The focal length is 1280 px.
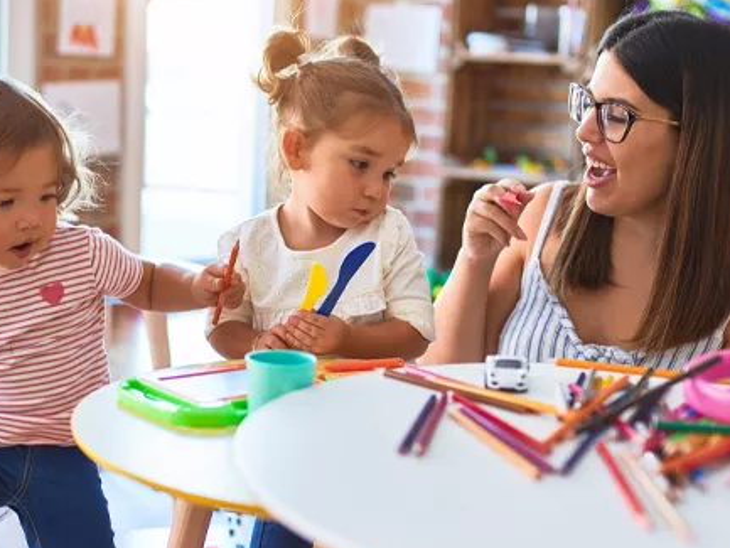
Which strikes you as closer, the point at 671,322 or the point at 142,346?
the point at 671,322

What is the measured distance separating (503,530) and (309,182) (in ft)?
2.84

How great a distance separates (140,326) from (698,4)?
6.58 ft

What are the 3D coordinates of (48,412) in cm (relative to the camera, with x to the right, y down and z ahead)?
(-38, 17, 154)

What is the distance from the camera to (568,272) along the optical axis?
5.69 ft

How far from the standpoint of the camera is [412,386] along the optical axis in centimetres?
122

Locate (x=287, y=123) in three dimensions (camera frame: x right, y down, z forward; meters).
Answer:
(-0.10, -0.20, 1.68)

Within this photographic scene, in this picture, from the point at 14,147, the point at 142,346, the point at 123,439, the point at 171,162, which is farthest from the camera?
the point at 171,162

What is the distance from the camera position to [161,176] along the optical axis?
582cm

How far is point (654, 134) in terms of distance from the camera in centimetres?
163

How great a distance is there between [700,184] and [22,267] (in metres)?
0.85

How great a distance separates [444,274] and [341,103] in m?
2.45

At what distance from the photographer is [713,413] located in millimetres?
1042

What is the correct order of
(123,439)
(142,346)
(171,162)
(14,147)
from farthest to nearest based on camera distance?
(171,162) → (142,346) → (14,147) → (123,439)

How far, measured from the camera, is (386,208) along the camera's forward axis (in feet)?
5.55

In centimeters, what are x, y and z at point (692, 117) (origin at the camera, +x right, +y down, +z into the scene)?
(41, -20, 161)

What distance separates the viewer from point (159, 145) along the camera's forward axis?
235 inches

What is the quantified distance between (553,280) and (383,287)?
0.83 ft

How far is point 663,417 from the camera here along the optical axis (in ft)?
3.55

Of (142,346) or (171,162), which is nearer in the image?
(142,346)

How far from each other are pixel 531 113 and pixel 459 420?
139 inches

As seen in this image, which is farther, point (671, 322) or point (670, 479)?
point (671, 322)

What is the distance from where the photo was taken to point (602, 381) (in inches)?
48.7
